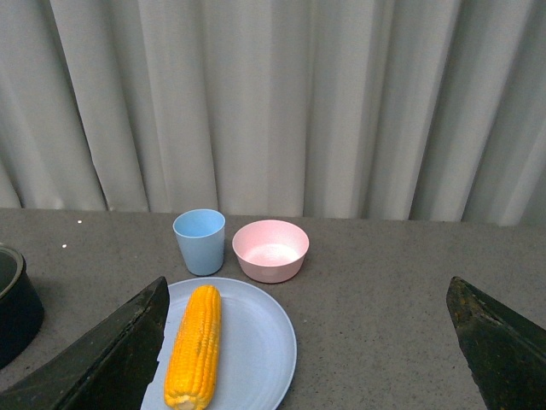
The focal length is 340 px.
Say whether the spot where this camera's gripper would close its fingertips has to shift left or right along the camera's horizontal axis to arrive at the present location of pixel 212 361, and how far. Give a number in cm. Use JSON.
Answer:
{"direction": "left", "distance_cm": 7.2}

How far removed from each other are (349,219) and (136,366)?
0.616m

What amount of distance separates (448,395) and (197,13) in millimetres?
600

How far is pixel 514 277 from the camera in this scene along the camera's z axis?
0.528 meters

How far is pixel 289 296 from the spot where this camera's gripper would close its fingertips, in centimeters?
40.4

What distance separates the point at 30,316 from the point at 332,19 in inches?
23.12

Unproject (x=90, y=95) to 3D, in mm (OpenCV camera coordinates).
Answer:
(-301, -187, 552)

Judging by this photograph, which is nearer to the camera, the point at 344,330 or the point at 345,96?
the point at 344,330

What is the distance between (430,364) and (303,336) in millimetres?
151

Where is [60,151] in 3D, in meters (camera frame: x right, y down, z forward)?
(-0.395, -0.107, 0.626)

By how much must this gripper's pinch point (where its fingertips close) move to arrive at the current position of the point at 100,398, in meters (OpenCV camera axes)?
(-0.043, 0.016, -0.033)

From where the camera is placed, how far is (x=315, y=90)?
0.587m

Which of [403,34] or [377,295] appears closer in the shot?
[377,295]

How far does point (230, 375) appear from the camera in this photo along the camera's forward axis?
37.6cm

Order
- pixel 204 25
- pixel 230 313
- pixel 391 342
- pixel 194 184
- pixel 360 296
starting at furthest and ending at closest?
1. pixel 194 184
2. pixel 204 25
3. pixel 360 296
4. pixel 230 313
5. pixel 391 342

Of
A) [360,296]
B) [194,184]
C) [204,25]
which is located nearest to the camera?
[360,296]

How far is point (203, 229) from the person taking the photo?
54.6 cm

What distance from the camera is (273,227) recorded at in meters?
0.579

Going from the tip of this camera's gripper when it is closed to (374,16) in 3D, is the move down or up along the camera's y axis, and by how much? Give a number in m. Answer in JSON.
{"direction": "up", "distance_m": 0.304}

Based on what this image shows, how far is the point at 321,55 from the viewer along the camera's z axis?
55.4 cm

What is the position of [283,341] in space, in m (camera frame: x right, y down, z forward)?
(0.012, 0.157, 0.404)

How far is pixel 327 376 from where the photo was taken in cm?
38.3

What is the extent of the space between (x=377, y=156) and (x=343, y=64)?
195 millimetres

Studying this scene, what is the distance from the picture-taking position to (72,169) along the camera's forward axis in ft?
2.125

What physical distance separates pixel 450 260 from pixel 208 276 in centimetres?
39.6

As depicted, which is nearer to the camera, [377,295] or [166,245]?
[377,295]

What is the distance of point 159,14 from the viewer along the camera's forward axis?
49.2 centimetres
